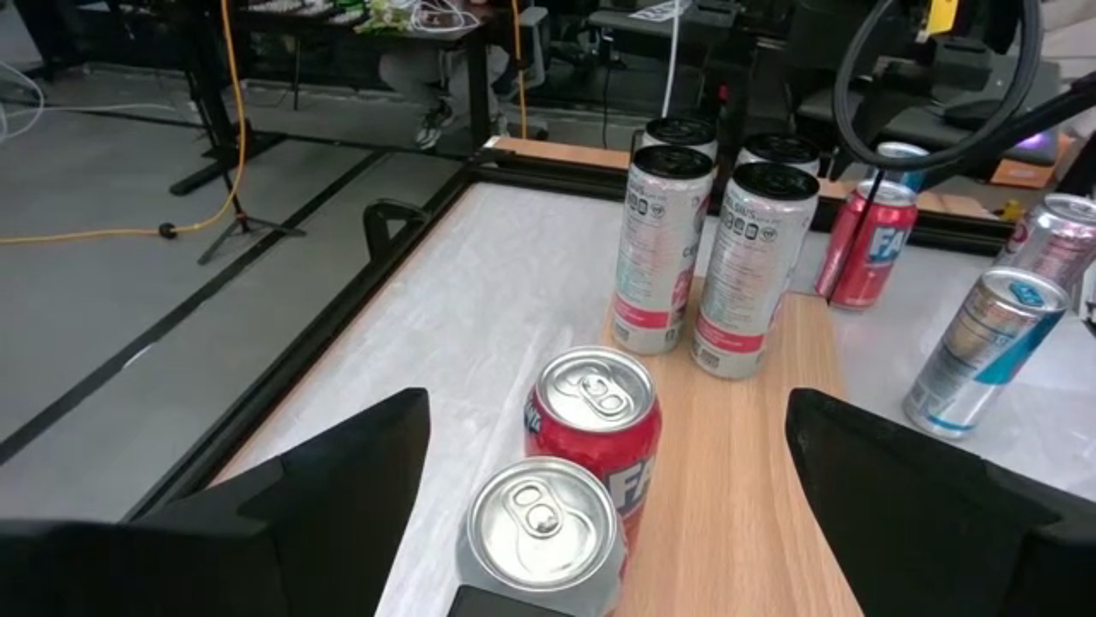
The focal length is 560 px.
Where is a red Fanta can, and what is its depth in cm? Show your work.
Position in the image: (591, 408)
Endpoints: (526, 426), (654, 457)
Size in the image = √((654 - 526)² + (457 - 426)²) = 132 px
True size ≈ 6.0 cm
Depth = focal length · true size / size in the image = 560 · 6.0 / 132 = 25.5 cm
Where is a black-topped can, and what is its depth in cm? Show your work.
Position in the image: (672, 168)
Endpoints: (620, 241), (695, 257)
Size in the image = √((695 - 620)² + (257 - 241)²) = 77 px
True size ≈ 5.5 cm
Depth = focal length · true size / size in the image = 560 · 5.5 / 77 = 40.0 cm
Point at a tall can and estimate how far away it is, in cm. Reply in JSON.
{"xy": [1014, 305], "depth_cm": 37.2}
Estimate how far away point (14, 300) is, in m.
2.008
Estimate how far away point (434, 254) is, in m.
0.648
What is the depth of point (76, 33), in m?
3.809
